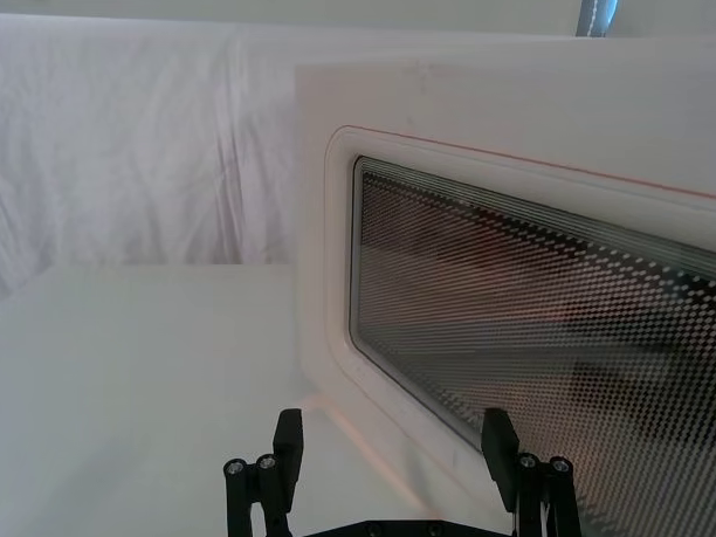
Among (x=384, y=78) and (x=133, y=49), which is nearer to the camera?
(x=384, y=78)

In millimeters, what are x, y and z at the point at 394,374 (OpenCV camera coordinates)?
(23, 65, 286)

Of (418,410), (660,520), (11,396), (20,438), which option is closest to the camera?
(660,520)

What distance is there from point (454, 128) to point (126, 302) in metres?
0.456

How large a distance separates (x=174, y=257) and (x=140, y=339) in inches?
10.13

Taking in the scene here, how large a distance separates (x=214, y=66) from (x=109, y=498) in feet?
1.702

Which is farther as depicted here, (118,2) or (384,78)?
(118,2)

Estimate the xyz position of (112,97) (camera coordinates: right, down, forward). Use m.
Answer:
(-0.322, -0.225, 0.609)

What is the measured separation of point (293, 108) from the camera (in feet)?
2.074

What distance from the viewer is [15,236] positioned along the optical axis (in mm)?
664

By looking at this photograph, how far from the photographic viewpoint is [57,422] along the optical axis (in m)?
0.347

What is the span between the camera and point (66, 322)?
0.481 meters

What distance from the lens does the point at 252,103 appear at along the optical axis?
62.5cm

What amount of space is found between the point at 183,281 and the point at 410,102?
0.447 meters

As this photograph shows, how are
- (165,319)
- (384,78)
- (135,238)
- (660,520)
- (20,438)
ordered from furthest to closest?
1. (135,238)
2. (165,319)
3. (20,438)
4. (384,78)
5. (660,520)

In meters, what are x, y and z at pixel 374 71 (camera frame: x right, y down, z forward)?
(0.009, -0.100, 0.234)

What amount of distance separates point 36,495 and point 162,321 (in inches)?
8.58

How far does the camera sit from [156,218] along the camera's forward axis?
67.0 cm

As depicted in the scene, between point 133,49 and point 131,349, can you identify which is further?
point 133,49

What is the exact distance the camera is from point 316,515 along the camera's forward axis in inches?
10.93

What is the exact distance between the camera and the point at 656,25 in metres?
0.868

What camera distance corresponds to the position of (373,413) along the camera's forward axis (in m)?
0.300

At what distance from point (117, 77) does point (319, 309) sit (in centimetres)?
48.2
